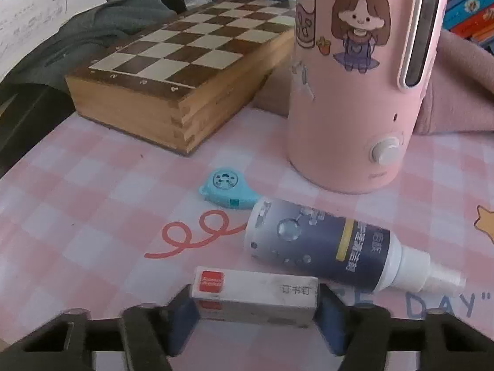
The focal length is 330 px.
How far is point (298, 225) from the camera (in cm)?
15.8
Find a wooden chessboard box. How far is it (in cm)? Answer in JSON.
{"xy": [186, 69], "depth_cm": 22.9}
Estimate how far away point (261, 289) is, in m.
0.121
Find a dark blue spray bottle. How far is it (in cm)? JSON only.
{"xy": [322, 245], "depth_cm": 15.4}
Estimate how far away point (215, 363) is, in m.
0.147
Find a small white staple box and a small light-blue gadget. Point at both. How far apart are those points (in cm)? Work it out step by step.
Small white staple box: pixel (254, 294), depth ~ 12.0 cm
Small light-blue gadget: pixel (228, 188), depth ~ 20.2 cm
Difference in the image plane ~ 4.8 cm
Depth difference = 20.2 - 12.0 = 8.2 cm
Total distance = sqrt(difference in the image plane**2 + depth difference**2) = sqrt(4.8**2 + 8.2**2) = 9.5 cm
